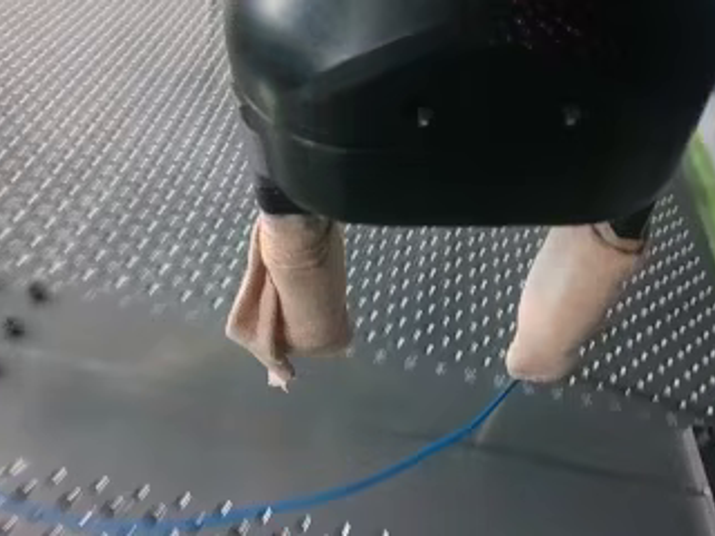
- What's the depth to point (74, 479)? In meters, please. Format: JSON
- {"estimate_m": 0.335}
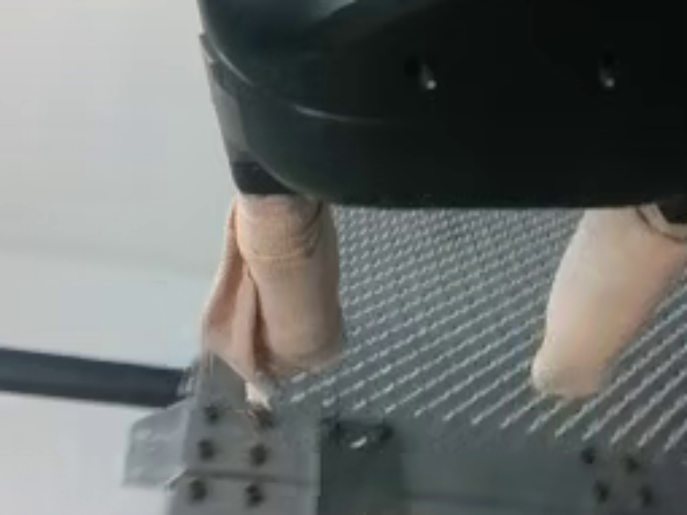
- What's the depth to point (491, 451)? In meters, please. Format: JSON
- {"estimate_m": 0.518}
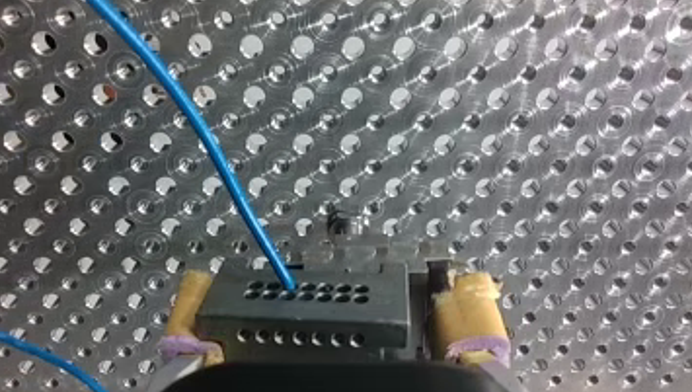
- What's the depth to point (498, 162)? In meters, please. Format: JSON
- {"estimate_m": 0.259}
